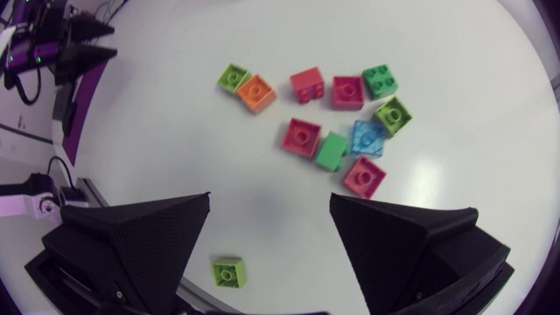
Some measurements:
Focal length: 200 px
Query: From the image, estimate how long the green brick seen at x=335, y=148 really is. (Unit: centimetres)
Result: ~3.3 centimetres
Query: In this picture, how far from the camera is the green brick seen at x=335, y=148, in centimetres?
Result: ~17.3 centimetres
